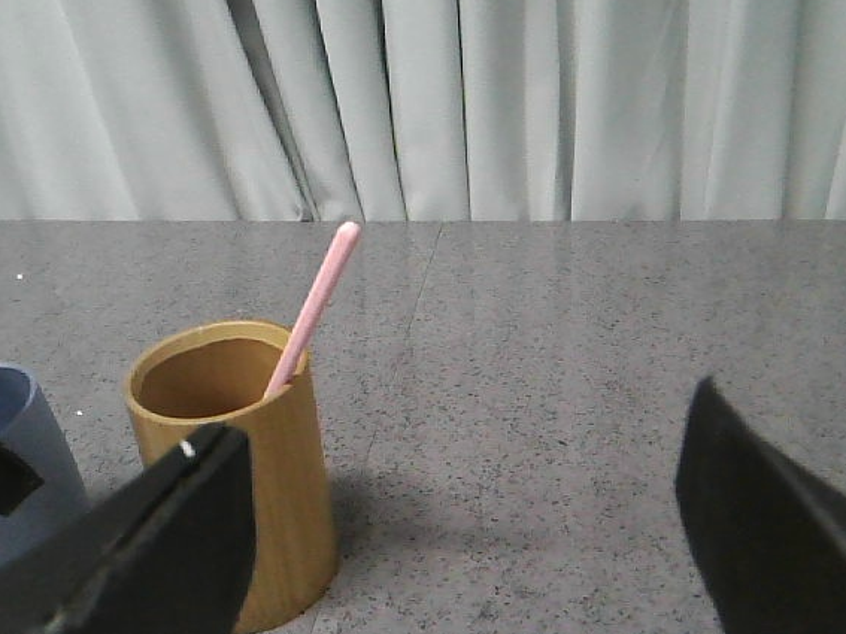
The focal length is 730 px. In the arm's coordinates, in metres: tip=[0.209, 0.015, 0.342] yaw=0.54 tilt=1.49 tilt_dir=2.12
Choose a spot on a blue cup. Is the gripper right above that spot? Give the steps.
Blue cup: at (44, 454)
Going straight down, the gripper lands: below the picture
Offset right in the picture ≈ -0.211 m
Offset up in the picture ≈ 0.191 m
Picture right, in the arm's axes = (cos(yaw), sin(yaw)) = (cos(0.54), sin(0.54)) = (0.858, 0.514)
Picture up, in the arm's axes = (-sin(yaw), cos(yaw)) = (-0.514, 0.858)
Move = offset right × picture right + offset up × picture up = -0.211 × (0.858, 0.514) + 0.191 × (-0.514, 0.858) = (-0.279, 0.055) m
Target = tip + move = (0.209, 0.015) + (-0.279, 0.055) = (-0.070, 0.070) m
Length of the move = √((-0.279)² + 0.055²) = 0.284 m
Lined up (within 0.02 m)? 0.284 ≥ 0.02, so no
